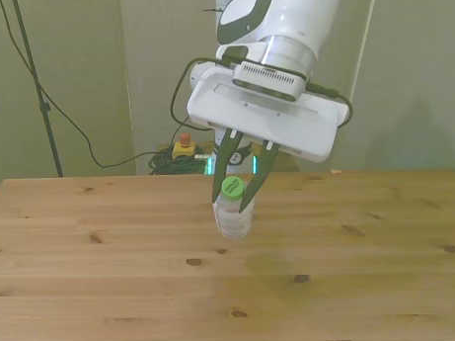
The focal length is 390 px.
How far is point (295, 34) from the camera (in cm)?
49.3
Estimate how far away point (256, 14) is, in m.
0.53
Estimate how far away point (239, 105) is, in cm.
51.8
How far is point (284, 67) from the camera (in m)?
0.49
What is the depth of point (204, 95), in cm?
53.1
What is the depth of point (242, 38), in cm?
55.8
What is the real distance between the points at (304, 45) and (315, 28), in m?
0.03
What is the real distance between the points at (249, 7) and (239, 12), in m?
0.02
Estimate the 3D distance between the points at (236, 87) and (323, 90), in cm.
11.3
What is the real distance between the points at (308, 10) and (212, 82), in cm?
14.8
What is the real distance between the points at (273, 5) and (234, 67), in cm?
10.0
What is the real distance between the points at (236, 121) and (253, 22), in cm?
14.5
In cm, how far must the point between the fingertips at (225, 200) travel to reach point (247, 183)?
3.7
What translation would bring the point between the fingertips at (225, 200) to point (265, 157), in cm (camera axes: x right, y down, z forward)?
5.0, -5.5, -1.3
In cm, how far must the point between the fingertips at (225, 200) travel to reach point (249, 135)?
9.8
